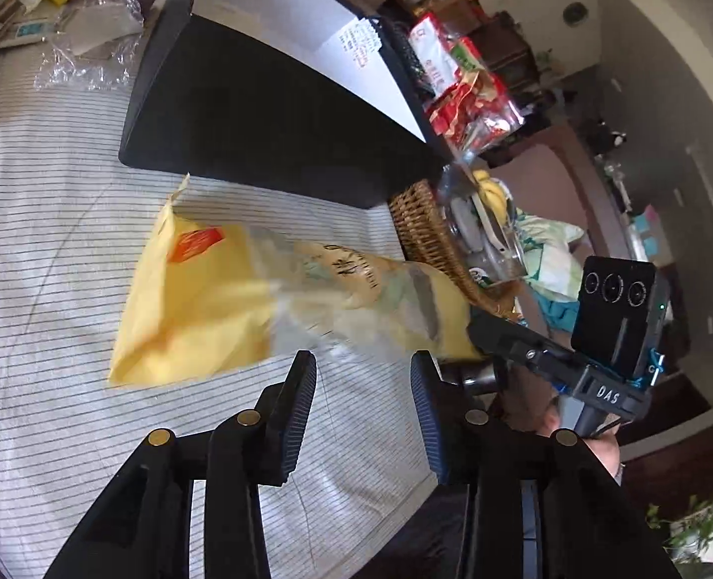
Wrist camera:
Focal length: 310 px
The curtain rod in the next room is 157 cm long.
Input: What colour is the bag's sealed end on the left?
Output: It is yellow.
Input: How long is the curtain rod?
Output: 157 cm
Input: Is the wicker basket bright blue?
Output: No, it's brown.
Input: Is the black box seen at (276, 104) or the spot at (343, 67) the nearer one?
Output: The black box seen at (276, 104) is nearer.
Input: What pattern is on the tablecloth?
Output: The tablecloth has thin dark stripes.
